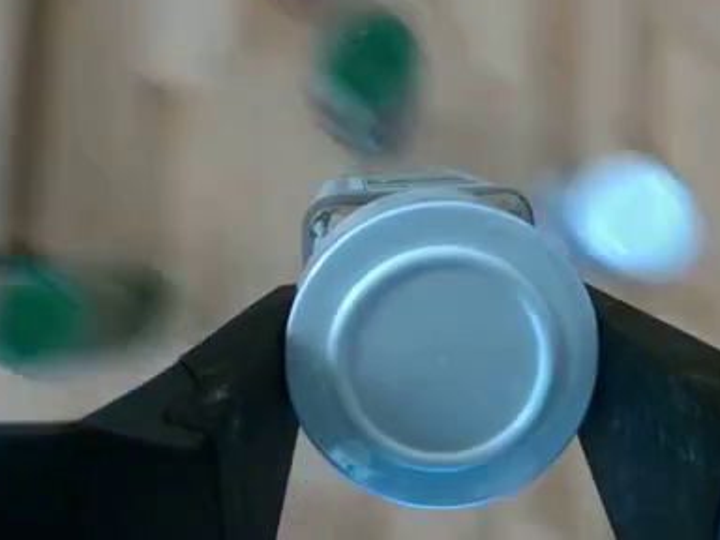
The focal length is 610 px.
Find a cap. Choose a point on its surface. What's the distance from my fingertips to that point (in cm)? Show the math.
Where the fingertips would meet: pixel (427, 313), depth: about 11.0 cm
Cap: pixel (439, 351), depth: about 8.6 cm
Forward = object depth - fingertip depth = 8.6 - 11.0 = -2.4 cm
Right of the fingertips: about 0.0 cm
Down from the fingertips: about 0.1 cm
Total distance = sqrt(forward^2 + right^2 + down^2) = sqrt((-2.4)^2 + 0.0^2 + 0.1^2) = 2.4 cm
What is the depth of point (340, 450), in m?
0.087
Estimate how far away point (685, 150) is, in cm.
35.6
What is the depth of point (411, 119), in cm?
35.9
